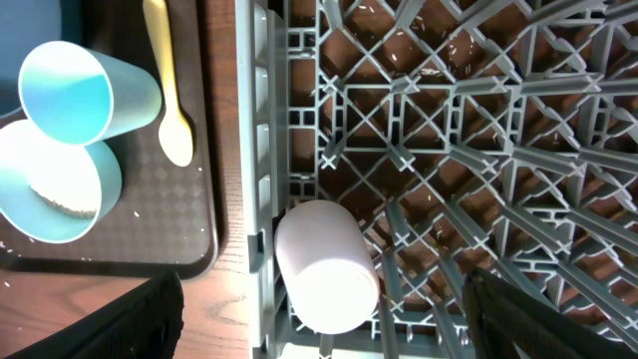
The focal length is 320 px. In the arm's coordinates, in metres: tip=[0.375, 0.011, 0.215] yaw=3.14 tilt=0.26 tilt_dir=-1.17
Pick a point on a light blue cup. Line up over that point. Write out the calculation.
Light blue cup: pixel (90, 95)
Where the gripper would land: (341, 172)
Gap right in the picture ≈ -0.223 m
Gap up in the picture ≈ 0.070 m
Picture right, in the arm's axes = (cos(yaw), sin(yaw)) = (cos(3.14), sin(3.14)) = (-1.000, 0.002)
Picture up, in the arm's axes = (-sin(yaw), cos(yaw)) = (-0.002, -1.000)
Move = gap right * picture right + gap up * picture up = -0.223 * (-1.000, 0.002) + 0.070 * (-0.002, -1.000) = (0.223, -0.070) m
New position = tip + move = (0.375, 0.011) + (0.223, -0.070) = (0.598, -0.059) m
Distance to move = sqrt(0.223^2 + (-0.070)^2) = 0.234 m
Already lined up (within 0.02 m)? 0.234 >= 0.02, so no
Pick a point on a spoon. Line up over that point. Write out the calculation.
Spoon: pixel (175, 135)
Where the gripper would land: (341, 172)
Gap right in the picture ≈ -0.163 m
Gap up in the picture ≈ 0.034 m
Picture right, in the arm's axes = (cos(yaw), sin(yaw)) = (cos(3.14), sin(3.14)) = (-1.000, 0.002)
Picture up, in the arm's axes = (-sin(yaw), cos(yaw)) = (-0.002, -1.000)
Move = gap right * picture right + gap up * picture up = -0.163 * (-1.000, 0.002) + 0.034 * (-0.002, -1.000) = (0.163, -0.034) m
New position = tip + move = (0.375, 0.011) + (0.163, -0.034) = (0.538, -0.023) m
Distance to move = sqrt(0.163^2 + (-0.034)^2) = 0.167 m
Already lined up (within 0.02 m)? 0.167 >= 0.02, so no
